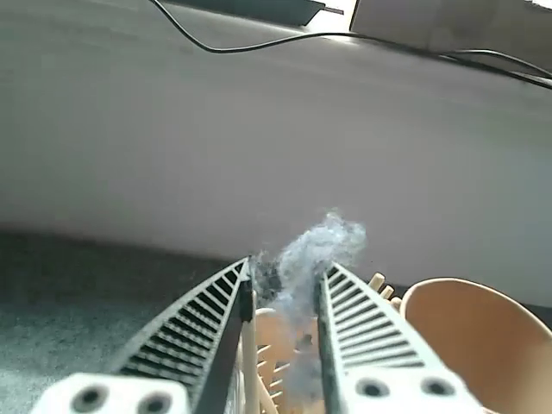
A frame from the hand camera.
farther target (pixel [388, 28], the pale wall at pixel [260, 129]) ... pale wall at pixel [260, 129]
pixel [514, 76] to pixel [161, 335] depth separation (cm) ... 23.0
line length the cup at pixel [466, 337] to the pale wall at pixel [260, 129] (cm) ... 25.8
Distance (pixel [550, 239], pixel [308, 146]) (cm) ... 30.4
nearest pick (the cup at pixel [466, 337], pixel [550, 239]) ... cup at pixel [466, 337]
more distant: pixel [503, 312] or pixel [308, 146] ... pixel [308, 146]
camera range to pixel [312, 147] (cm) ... 39.3
